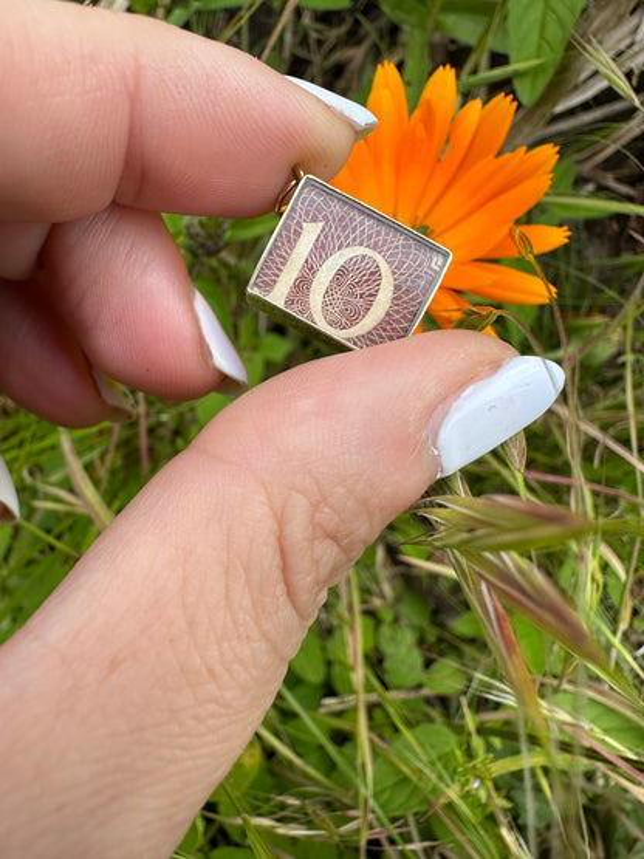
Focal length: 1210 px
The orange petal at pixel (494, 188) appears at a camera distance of 16 centimeters.
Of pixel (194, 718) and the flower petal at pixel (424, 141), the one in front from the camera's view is pixel (194, 718).
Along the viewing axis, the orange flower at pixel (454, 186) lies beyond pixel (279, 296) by 3 centimeters.
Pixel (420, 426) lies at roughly 13 centimeters from the camera.
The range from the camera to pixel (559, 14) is 16 centimeters.
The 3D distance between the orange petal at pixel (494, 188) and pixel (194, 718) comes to 8 centimeters.
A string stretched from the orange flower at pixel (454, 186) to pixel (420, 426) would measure 5 centimeters.
